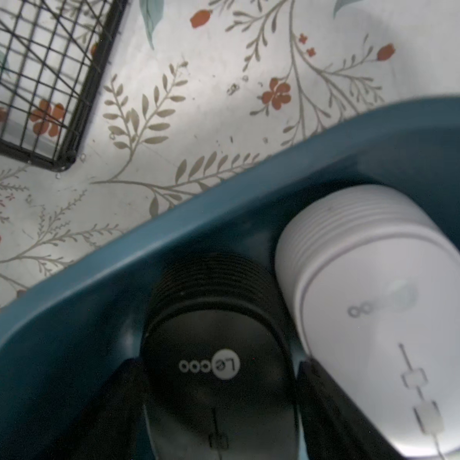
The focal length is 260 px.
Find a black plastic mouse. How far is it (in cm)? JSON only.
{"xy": [215, 352], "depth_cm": 8.1}
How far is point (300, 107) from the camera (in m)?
0.116
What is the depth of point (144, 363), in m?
0.085
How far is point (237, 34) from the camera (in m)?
0.116
